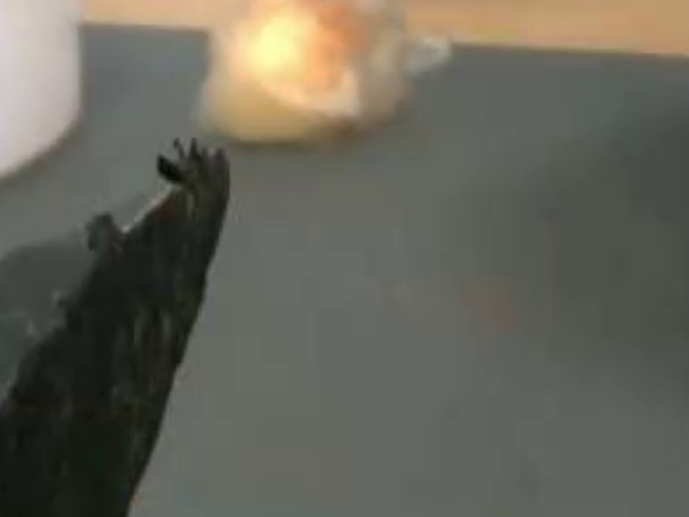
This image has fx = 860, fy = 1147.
Along the camera's viewing axis, point x=513, y=306 is 13.5 inches out.
Straight-line distance, point x=447, y=152 to point x=559, y=202: 3.2 inches.
The camera sees point x=559, y=202 at a depth of 15.8 inches.
